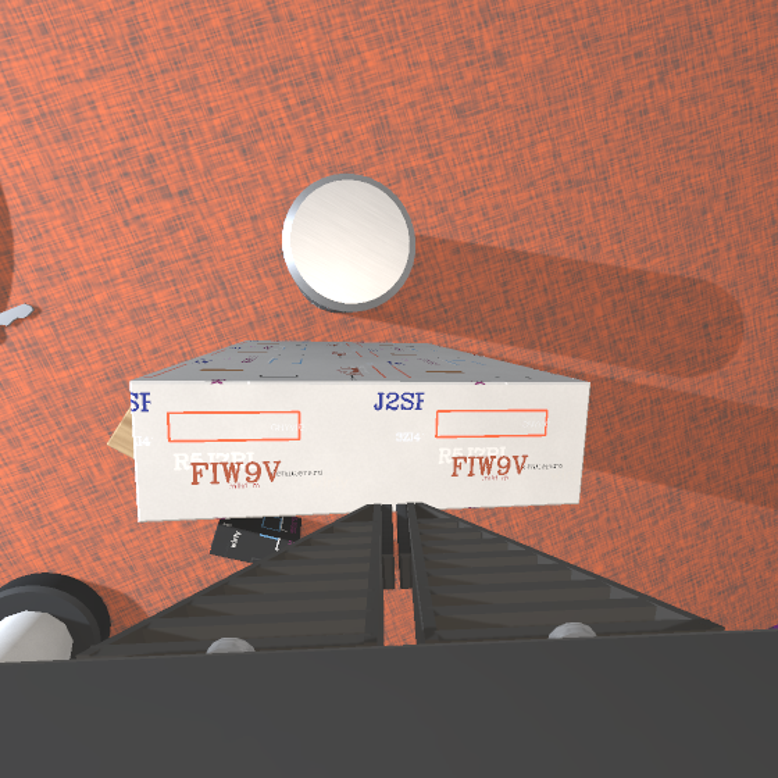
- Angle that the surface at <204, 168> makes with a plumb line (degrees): 90
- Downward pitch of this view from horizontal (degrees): 77
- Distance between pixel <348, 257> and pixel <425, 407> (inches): 4
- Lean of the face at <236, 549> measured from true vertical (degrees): 90
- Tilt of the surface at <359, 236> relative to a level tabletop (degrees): 0
